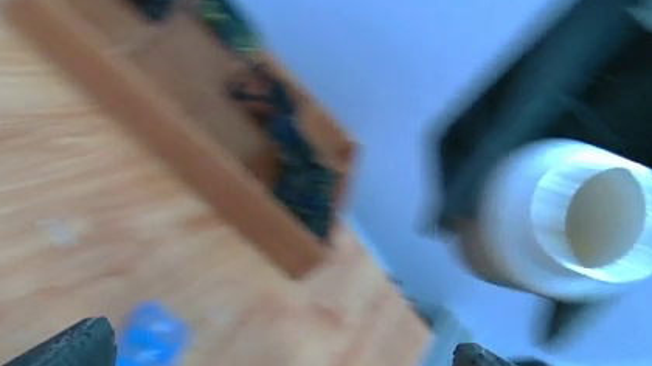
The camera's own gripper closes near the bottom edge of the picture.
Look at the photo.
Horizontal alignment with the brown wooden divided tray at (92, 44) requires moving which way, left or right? Left
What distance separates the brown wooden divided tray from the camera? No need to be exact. Roughly 0.49 m
